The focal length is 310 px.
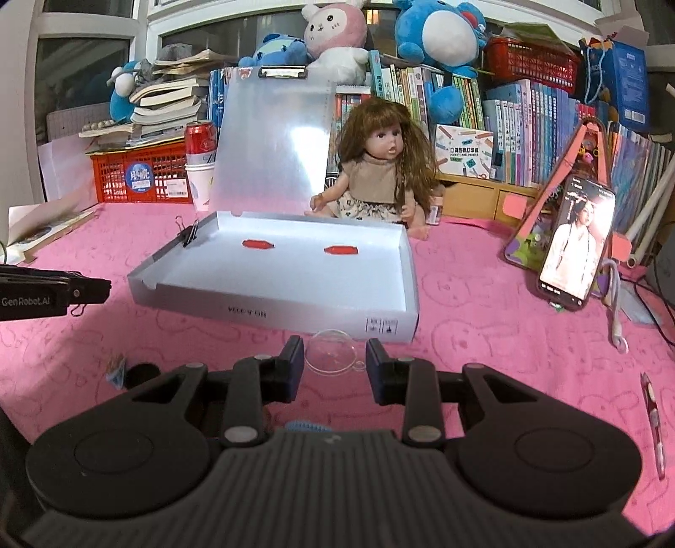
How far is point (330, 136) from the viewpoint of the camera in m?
0.564

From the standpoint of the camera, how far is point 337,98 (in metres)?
0.556

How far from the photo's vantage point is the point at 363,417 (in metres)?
0.205

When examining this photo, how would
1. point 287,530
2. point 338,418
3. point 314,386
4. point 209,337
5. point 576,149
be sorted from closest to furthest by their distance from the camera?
point 287,530, point 338,418, point 314,386, point 209,337, point 576,149

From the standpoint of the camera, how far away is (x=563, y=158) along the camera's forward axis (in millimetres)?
322

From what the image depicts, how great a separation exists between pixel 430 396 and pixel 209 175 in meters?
0.609

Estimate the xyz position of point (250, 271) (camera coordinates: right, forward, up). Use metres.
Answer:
(-0.103, 0.377, -0.004)

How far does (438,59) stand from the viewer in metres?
0.526

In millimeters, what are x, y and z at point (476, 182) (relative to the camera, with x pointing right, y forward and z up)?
(279, 554, 169)

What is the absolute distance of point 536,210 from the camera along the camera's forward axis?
1.241ft

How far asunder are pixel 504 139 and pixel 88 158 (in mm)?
1020

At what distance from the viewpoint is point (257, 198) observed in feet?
1.883

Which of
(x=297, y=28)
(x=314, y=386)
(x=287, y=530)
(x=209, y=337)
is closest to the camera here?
(x=287, y=530)

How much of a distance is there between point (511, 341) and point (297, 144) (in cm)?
48.9

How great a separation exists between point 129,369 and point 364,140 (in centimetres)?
46.1

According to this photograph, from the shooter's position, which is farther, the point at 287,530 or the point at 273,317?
the point at 273,317

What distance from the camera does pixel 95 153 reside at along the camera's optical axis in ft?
1.949

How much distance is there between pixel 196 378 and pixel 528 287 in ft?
1.386

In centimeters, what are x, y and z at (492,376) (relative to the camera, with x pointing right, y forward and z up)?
(4.5, 7.8, -3.1)

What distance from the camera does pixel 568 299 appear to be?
0.315m

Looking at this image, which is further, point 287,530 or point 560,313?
point 560,313

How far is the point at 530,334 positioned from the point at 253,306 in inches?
11.24

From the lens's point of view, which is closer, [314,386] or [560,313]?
[314,386]
